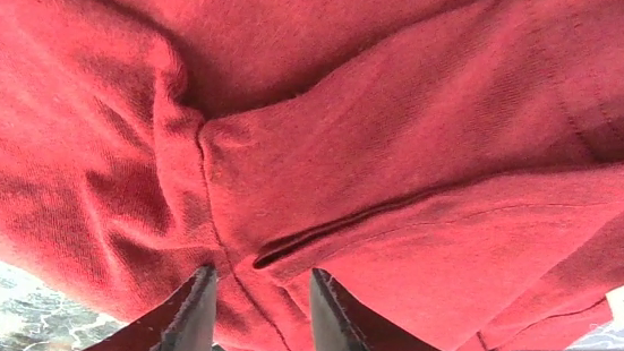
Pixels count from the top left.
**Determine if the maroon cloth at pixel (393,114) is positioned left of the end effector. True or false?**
False

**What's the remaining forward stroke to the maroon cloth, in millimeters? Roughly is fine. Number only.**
14

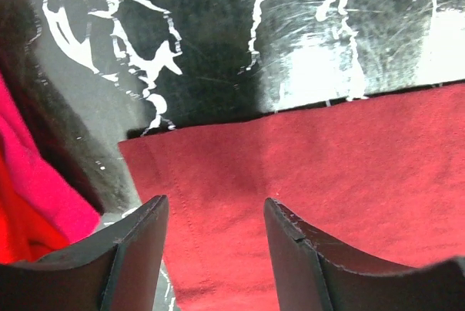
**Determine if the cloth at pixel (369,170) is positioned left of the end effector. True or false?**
False

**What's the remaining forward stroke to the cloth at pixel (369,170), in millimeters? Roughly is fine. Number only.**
17

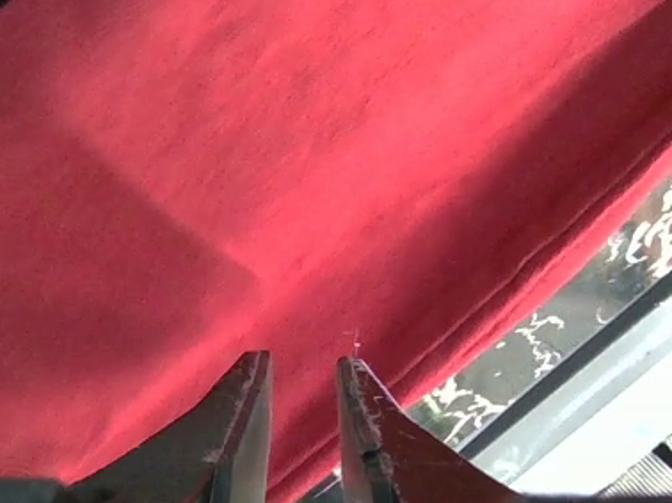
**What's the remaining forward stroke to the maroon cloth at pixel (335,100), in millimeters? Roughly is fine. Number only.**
27

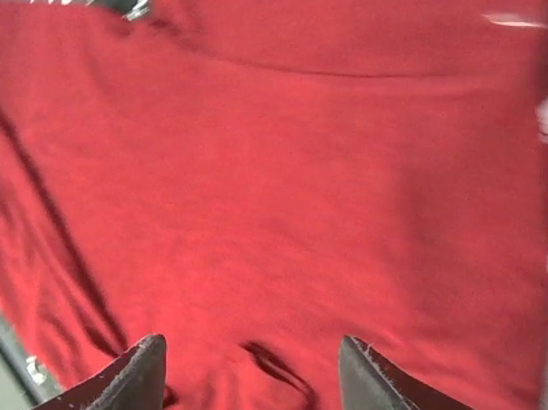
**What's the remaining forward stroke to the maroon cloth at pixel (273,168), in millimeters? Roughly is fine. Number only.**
142

